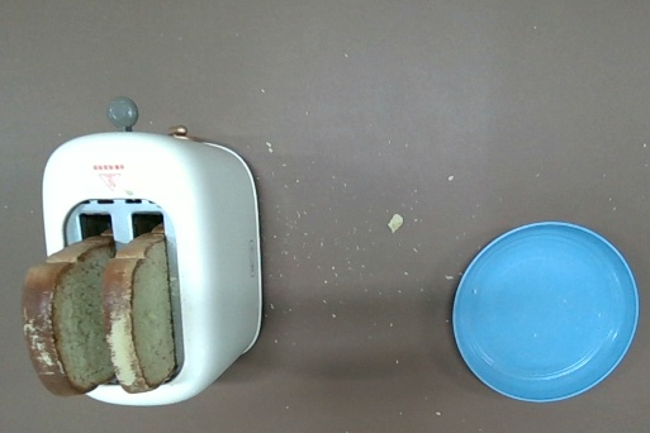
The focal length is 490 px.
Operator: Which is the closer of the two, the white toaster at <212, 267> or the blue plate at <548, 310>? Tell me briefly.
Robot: The white toaster is nearer.
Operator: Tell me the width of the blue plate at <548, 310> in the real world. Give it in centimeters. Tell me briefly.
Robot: Around 19.8 cm, I'd say.
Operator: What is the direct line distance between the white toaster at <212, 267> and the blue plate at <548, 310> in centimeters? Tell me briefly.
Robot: Approximately 35.4 cm.
